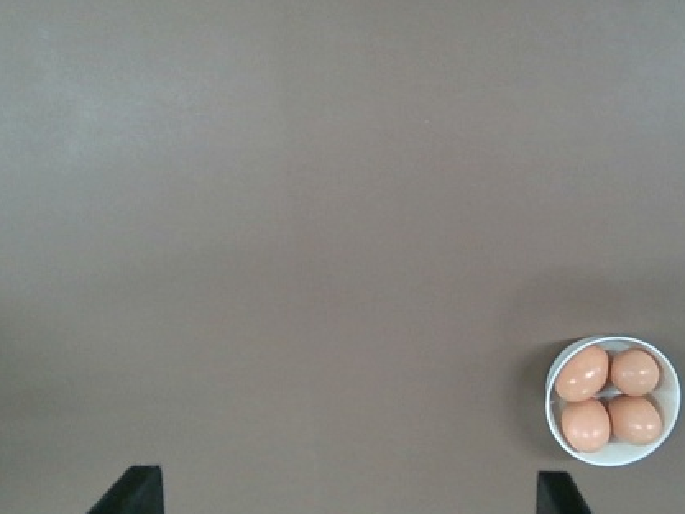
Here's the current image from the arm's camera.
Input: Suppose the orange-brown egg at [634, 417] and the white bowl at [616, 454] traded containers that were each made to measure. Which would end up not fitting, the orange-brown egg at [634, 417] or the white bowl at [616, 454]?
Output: the white bowl
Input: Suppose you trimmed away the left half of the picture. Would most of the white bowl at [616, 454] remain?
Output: yes
